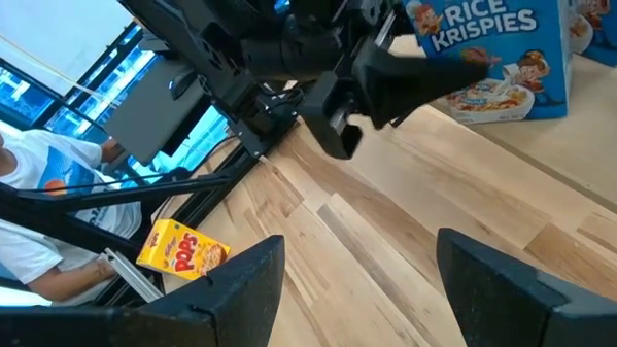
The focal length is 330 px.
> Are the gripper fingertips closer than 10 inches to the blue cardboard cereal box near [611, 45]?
No
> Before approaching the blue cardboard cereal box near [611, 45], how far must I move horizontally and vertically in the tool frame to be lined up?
Right: 11.8 inches, up: 2.8 inches
